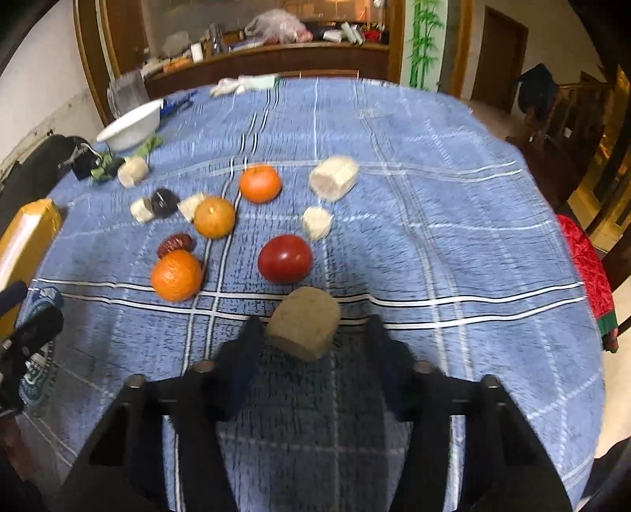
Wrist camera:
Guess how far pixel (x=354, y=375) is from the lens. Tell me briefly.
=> Roughly 4.6 inches.
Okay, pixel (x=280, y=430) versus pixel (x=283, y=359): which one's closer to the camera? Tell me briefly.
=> Pixel (x=280, y=430), I think.
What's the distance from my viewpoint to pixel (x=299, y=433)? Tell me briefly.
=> It's roughly 3.9 inches from the lens.
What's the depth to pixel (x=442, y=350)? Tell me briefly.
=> About 4.7 inches from the camera.
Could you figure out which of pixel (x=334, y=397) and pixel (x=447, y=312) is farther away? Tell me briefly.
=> That would be pixel (x=447, y=312).
